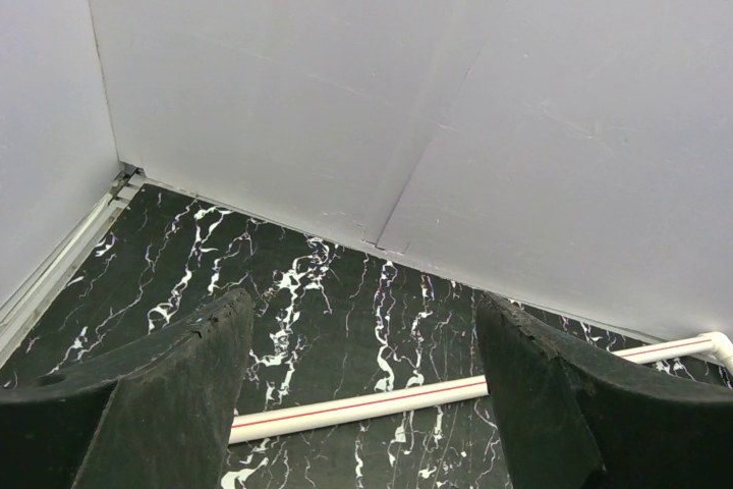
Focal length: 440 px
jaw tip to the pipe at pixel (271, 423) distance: 14 in
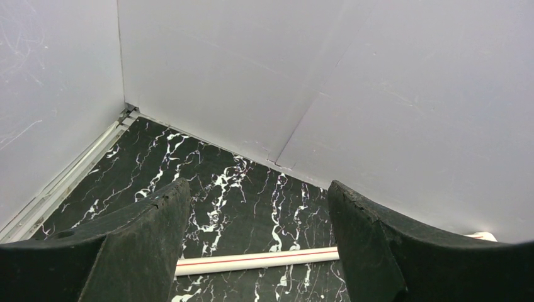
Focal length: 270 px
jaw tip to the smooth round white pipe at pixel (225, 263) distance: 14 in
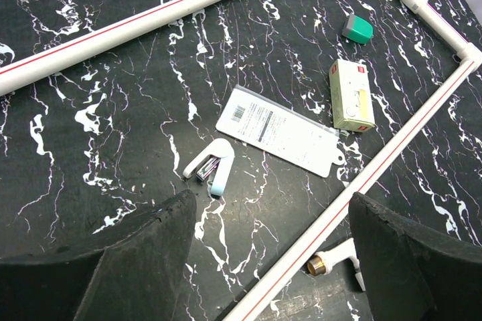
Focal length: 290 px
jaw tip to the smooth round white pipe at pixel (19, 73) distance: 14 in
